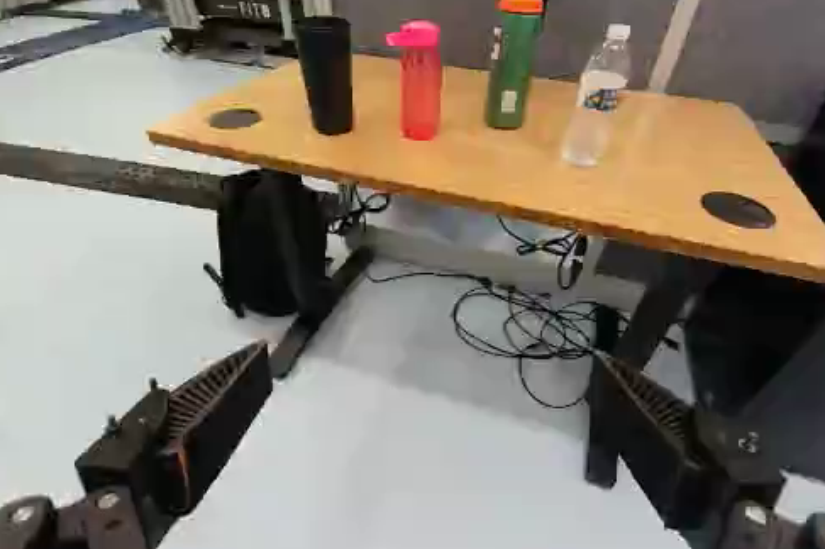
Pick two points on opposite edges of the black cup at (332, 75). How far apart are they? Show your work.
Actual span: about 7.3 cm
Edges: (303, 76), (351, 75)
Span in pixels = sqrt((351 - 303)^2 + (76 - 75)^2) = 48 px
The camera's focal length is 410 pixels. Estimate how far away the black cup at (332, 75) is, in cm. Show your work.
Depth = focal length * actual span / span in pixels = 410 * 7.3 / 48 = 62.4 cm
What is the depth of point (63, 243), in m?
1.57
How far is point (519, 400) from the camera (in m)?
1.08
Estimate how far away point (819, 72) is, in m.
0.82
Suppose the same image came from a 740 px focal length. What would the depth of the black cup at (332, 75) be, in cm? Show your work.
Depth = focal length * actual span / span in pixels = 740 * 7.3 / 48 = 112.5 cm
